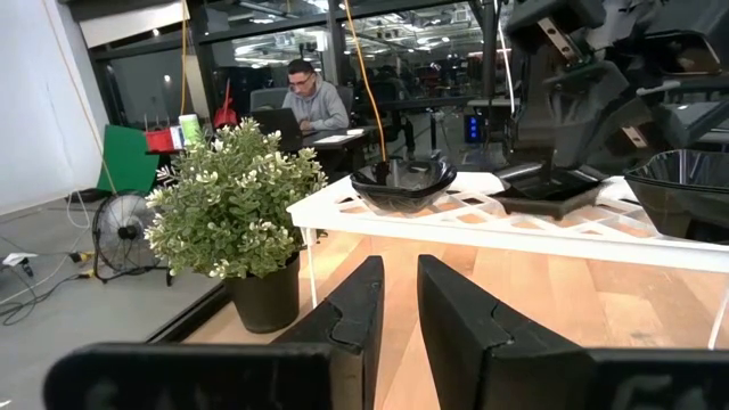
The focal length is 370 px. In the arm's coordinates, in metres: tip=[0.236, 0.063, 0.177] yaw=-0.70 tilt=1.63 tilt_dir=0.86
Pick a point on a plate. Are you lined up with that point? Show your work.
Plate: at (547, 191)
Going straight down, the gripper lands: below the picture
Error right in the picture ~ 0.118 m
Error up in the picture ~ 0.158 m
Picture right, in the arm's axes = (cos(yaw), sin(yaw)) = (cos(-0.70), sin(-0.70)) = (0.765, -0.644)
Picture up, in the arm's axes = (-sin(yaw), cos(yaw)) = (0.644, 0.765)
Move = error right * picture right + error up * picture up = 0.118 * (0.765, -0.644) + 0.158 * (0.644, 0.765) = (0.192, 0.045) m
New position = tip + move = (0.236, 0.063) + (0.192, 0.045) = (0.428, 0.108) m
Length of the move = sqrt(0.192**2 + 0.045**2) = 0.197 m
Lined up (within 0.02 m)? 0.197 >= 0.02, so no
